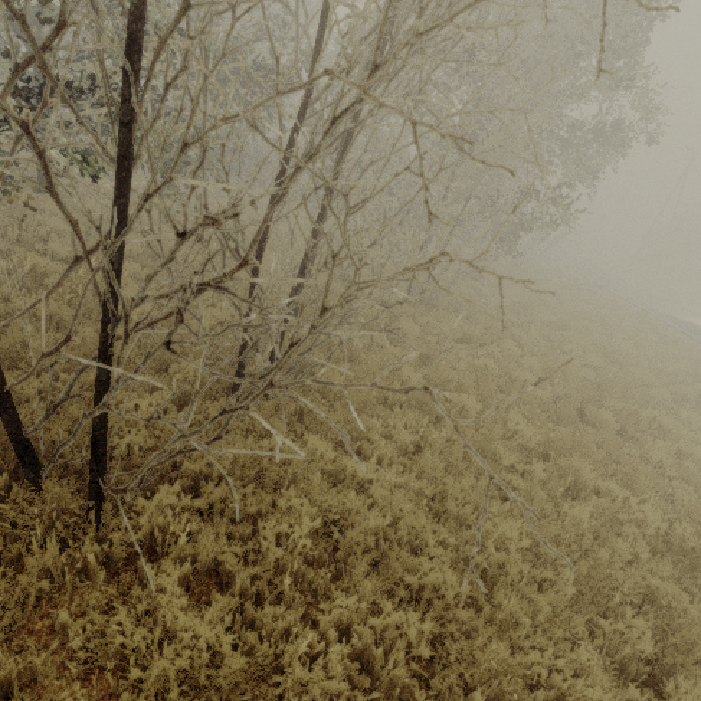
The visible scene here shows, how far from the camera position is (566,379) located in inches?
457

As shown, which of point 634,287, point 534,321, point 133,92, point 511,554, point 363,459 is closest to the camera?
point 133,92

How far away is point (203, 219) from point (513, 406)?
761 cm

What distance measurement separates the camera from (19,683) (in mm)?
3502

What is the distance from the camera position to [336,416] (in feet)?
23.5

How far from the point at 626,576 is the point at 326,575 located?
3785mm

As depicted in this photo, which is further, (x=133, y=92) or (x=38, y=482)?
(x=38, y=482)

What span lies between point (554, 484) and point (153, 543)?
549 cm

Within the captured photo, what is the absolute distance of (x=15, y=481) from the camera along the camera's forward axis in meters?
5.04

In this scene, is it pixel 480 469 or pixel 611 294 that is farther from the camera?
pixel 611 294

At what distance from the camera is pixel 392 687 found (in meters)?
4.11

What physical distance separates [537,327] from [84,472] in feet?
43.3

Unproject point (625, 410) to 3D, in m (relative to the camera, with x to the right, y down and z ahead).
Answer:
(6.28, 1.37, 10.45)

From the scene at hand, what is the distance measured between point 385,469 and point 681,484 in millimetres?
6011

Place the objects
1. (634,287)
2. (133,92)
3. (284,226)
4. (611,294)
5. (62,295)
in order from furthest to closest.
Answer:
(634,287) → (611,294) → (284,226) → (62,295) → (133,92)

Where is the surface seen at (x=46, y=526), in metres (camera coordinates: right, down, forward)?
(-2.84, 1.64, 4.41)

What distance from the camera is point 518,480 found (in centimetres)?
703

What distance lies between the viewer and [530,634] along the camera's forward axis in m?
4.48

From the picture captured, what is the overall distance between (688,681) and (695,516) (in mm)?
3553

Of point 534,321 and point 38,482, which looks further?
point 534,321

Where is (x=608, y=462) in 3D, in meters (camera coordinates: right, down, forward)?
(4.68, 2.02, 8.33)

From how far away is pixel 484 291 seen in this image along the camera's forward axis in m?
18.2
